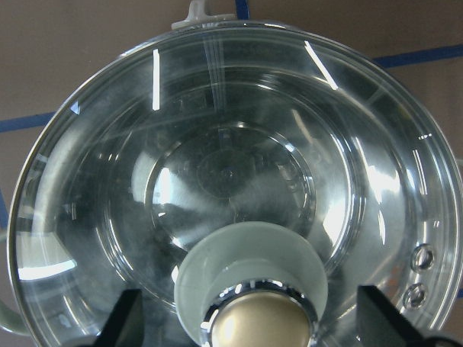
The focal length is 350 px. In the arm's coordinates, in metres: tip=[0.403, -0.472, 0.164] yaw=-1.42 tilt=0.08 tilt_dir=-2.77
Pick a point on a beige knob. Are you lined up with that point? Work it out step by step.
Beige knob: pixel (258, 319)
Going straight down, the gripper lands at: (247, 294)
Gap right in the image ≈ 0.002 m
Gap up in the image ≈ 0.006 m, ignoring height (the point only appears below the landing spot because of the viewpoint)
Image right, in the arm's axes = (cos(yaw), sin(yaw)) = (cos(-1.42), sin(-1.42)) = (0.150, -0.989)
Image up, in the arm's axes = (-sin(yaw), cos(yaw)) = (0.989, 0.150)
Move = gap right * image right + gap up * image up = 0.002 * (0.150, -0.989) + 0.006 * (0.989, 0.150) = (0.006, -0.001) m
New position = tip + move = (0.403, -0.472) + (0.006, -0.001) = (0.409, -0.473) m
Length of the move = sqrt(0.006^2 + (-0.001)^2) = 0.006 m
Lined up (within 0.02 m)? 0.006 < 0.02, so yes
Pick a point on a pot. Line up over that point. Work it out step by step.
Pot: pixel (221, 123)
Going straight down, the gripper lands at: (247, 294)
Gap right in the image ≈ -0.010 m
Gap up in the image ≈ 0.070 m
Image right, in the arm's axes = (cos(yaw), sin(yaw)) = (cos(-1.42), sin(-1.42)) = (0.150, -0.989)
Image up, in the arm's axes = (-sin(yaw), cos(yaw)) = (0.989, 0.150)
Move = gap right * image right + gap up * image up = -0.010 * (0.150, -0.989) + 0.070 * (0.989, 0.150) = (0.068, 0.020) m
New position = tip + move = (0.403, -0.472) + (0.068, 0.020) = (0.471, -0.452) m
Length of the move = sqrt(0.068^2 + 0.020^2) = 0.071 m
Already lined up (within 0.02 m)? 0.071 >= 0.02, so no
